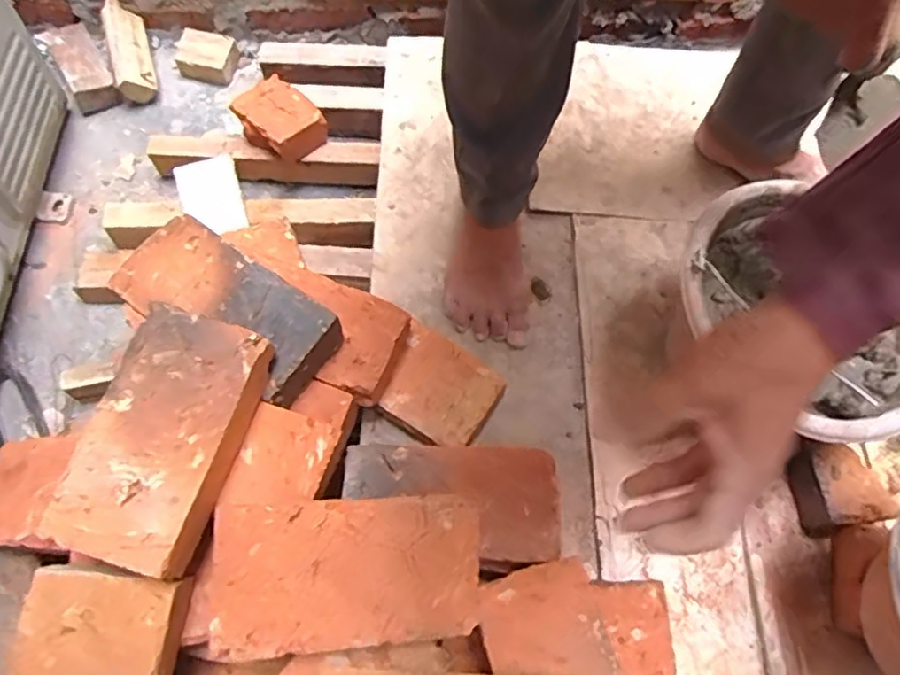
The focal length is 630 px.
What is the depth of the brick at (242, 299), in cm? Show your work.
Endpoints: (140, 246), (319, 370)
Actual span ≈ 19.9 cm
Span in the image = √((319 - 140)² + (370 - 246)²) = 218 px
Distance from the camera = focal length · actual span / span in the image = 630 · 19.9 / 218 = 57.5 cm
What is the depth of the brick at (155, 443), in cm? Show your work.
Endpoints: (214, 319), (106, 563)
Actual span ≈ 20.3 cm
Span in the image = √((214 - 106)² + (563 - 319)²) = 267 px
Distance from the camera = focal length · actual span / span in the image = 630 · 20.3 / 267 = 47.9 cm
